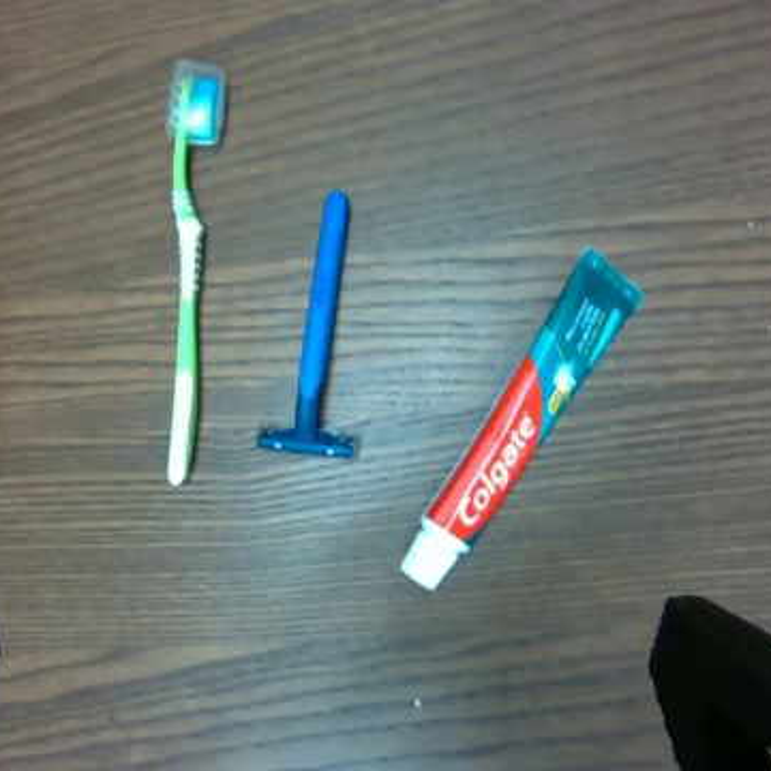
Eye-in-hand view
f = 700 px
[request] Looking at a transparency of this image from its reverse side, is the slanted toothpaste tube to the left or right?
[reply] Left.
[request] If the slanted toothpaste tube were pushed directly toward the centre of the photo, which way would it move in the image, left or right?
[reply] Left.
